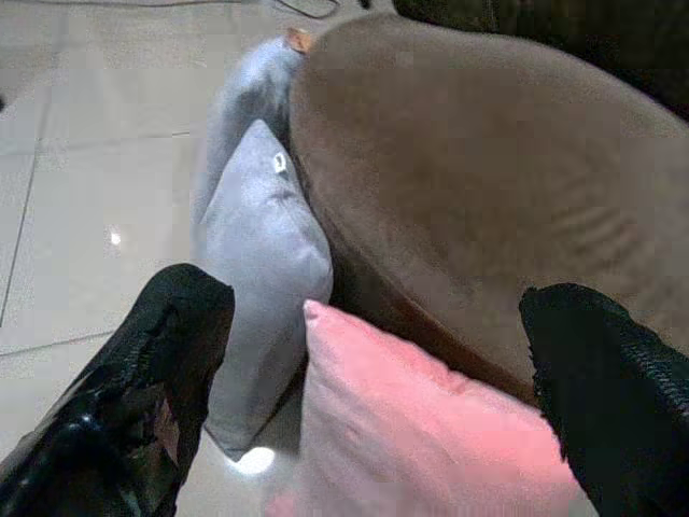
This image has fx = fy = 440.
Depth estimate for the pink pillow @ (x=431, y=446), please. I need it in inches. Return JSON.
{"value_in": 12.8}
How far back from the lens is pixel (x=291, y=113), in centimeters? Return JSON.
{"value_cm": 58.7}
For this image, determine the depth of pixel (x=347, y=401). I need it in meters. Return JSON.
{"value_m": 0.345}
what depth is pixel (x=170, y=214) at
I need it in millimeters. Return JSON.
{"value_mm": 965}
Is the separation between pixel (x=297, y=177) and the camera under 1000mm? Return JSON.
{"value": true}
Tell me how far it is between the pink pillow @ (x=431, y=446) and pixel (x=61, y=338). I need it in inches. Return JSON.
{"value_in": 28.2}
